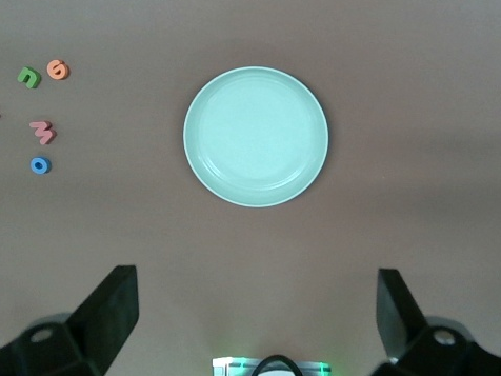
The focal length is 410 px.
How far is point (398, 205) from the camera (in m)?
0.604
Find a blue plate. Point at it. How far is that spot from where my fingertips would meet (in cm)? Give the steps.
Where the fingertips would meet: pixel (261, 277), depth ≈ 16.4 cm
Blue plate: pixel (256, 124), depth ≈ 57.3 cm
Ahead = object depth − fingertip depth = 57.3 − 16.4 = 40.9 cm
Right of the fingertips ≈ -3.3 cm
Down from the fingertips ≈ -6.6 cm
Straight-line distance = √(ahead² + right² + down²) = √(40.9² + (-3.3)² + (-6.6)²) = 41.6 cm
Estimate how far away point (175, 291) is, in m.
0.647
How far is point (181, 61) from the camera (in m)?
0.563
